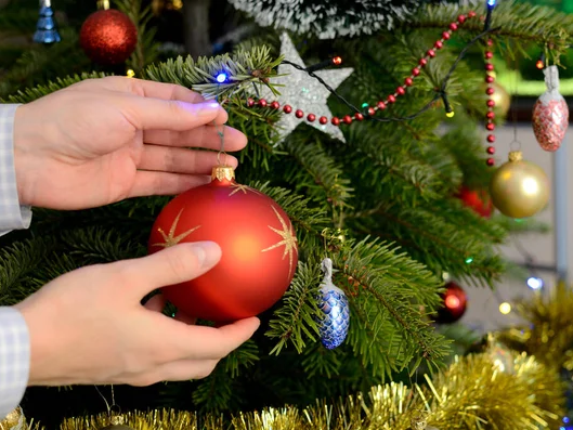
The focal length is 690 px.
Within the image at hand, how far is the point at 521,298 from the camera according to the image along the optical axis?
1009 mm

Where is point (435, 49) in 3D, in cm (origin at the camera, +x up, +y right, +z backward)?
(17, 15, -70)

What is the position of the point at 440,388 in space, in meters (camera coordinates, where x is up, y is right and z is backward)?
(-0.17, 0.15, -0.68)

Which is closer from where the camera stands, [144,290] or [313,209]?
[144,290]

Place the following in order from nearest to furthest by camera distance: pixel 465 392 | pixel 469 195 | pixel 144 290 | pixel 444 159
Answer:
pixel 144 290 → pixel 465 392 → pixel 444 159 → pixel 469 195

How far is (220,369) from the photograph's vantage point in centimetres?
66

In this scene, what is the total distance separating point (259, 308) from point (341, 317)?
0.25 ft

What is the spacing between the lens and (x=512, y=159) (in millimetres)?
815

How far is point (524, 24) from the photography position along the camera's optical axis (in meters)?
0.70

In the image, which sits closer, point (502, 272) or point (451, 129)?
point (502, 272)

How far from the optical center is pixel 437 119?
766 mm

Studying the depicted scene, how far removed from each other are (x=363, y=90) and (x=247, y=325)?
0.38 metres

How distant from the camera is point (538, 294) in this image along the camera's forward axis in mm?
945

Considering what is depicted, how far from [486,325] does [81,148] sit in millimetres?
1071

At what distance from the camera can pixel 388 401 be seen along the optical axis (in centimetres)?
63

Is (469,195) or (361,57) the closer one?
(361,57)

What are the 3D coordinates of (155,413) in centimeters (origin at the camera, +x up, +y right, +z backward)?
(-17, -11, -60)

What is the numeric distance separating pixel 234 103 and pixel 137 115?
0.35ft

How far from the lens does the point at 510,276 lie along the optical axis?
3.66 ft

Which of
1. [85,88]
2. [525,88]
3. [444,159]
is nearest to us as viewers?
[85,88]

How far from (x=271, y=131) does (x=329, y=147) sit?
15cm

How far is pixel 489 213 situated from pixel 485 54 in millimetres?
470

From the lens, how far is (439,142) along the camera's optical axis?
3.28 feet
